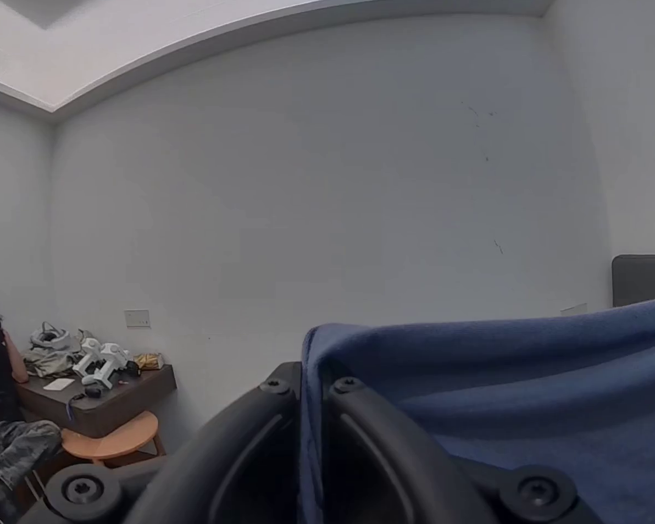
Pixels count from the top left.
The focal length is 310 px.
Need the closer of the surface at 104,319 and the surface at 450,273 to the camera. Of the surface at 104,319 and the surface at 450,273, nearest the camera position is the surface at 450,273.
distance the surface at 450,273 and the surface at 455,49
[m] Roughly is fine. The straight-line distance between the surface at 450,273 and the surface at 455,49 is 1.1 m.
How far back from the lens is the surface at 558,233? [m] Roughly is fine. The distance between the camera and the surface at 558,233 comes out to 1.2 m.
